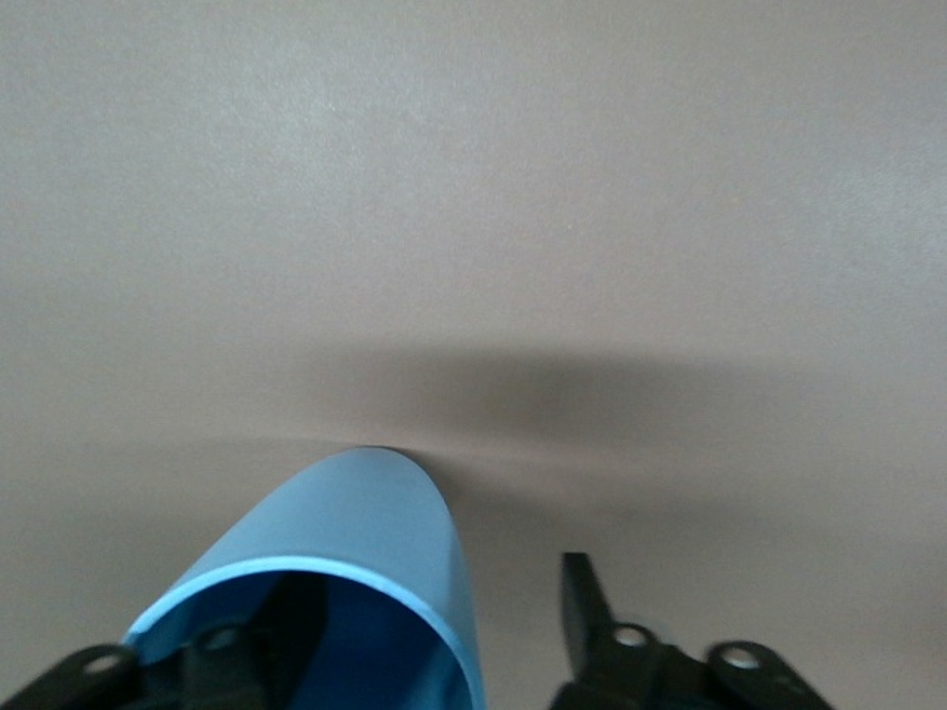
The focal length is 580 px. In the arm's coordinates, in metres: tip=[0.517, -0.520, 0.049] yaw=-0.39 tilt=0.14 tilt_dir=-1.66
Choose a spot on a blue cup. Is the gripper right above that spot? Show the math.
Blue cup: pixel (363, 521)
Going straight down, the gripper lands at: (445, 490)
Gap right in the picture ≈ -0.018 m
Gap up in the picture ≈ 0.030 m, after correcting for the viewing angle (in raw pixels, the point is below the landing spot)
Picture right, in the arm's axes = (cos(yaw), sin(yaw)) = (cos(-0.39), sin(-0.39)) = (0.925, -0.380)
Picture up, in the arm's axes = (-sin(yaw), cos(yaw)) = (0.380, 0.925)
Move = gap right · picture right + gap up · picture up = -0.018 · (0.925, -0.380) + 0.030 · (0.380, 0.925) = (-0.005, 0.035) m
Target = tip + move = (0.517, -0.520) + (-0.005, 0.035) = (0.512, -0.485) m
Distance to move = √((-0.005)² + 0.035²) = 0.035 m
Lined up (within 0.02 m)? 0.035 ≥ 0.02, so no
